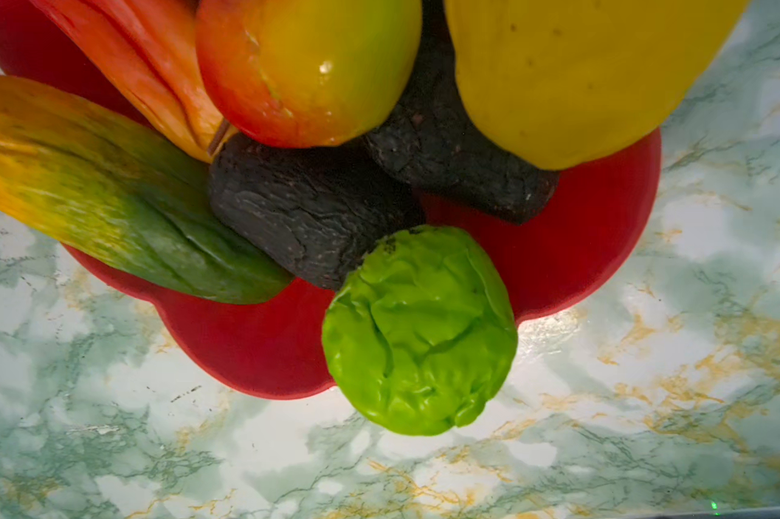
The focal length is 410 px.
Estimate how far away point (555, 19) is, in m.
0.09
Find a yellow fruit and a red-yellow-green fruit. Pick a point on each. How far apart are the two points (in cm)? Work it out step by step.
Yellow fruit: pixel (588, 39), depth ≈ 8.8 cm
Red-yellow-green fruit: pixel (309, 23), depth ≈ 9.8 cm
Offset across the image ≈ 6.4 cm
Depth offset = 9.8 − 8.8 = 1.0 cm
Total distance = √(offset across the image² + depth offset²) = √(6.4² + 1.0²) = 6.5 cm
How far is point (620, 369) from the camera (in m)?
0.22
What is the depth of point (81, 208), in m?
0.14
